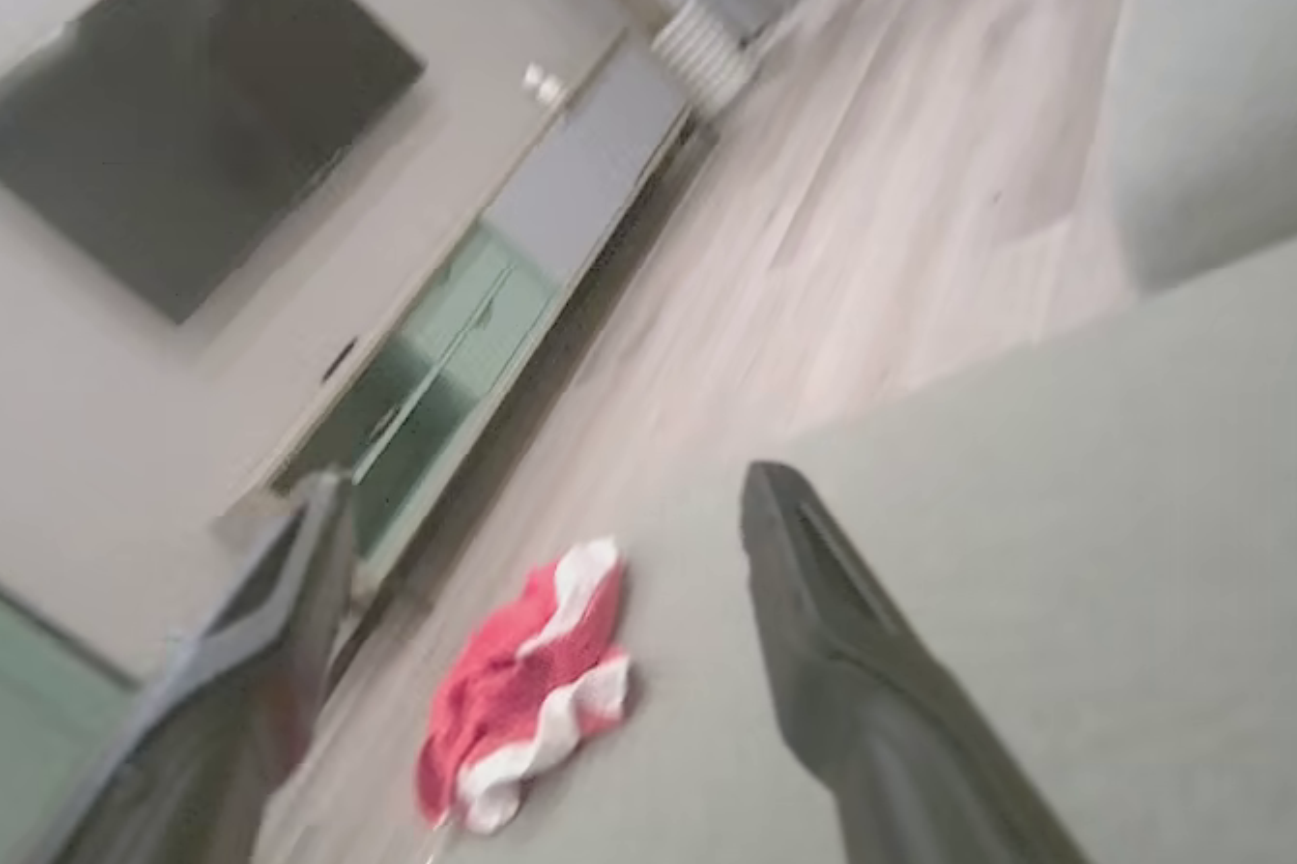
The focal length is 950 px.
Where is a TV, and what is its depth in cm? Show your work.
Location: (172, 120)
Edge pixels: (91, 8), (295, 206)
Span in pixels = sqrt((295 - 91)^2 + (206 - 8)^2) = 284 px
Physical span: about 72.9 cm
Depth = focal length * physical span / span in pixels = 950 * 72.9 / 284 = 243.9 cm
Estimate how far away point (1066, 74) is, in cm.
152.1
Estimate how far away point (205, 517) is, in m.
2.381
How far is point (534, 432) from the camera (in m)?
2.582
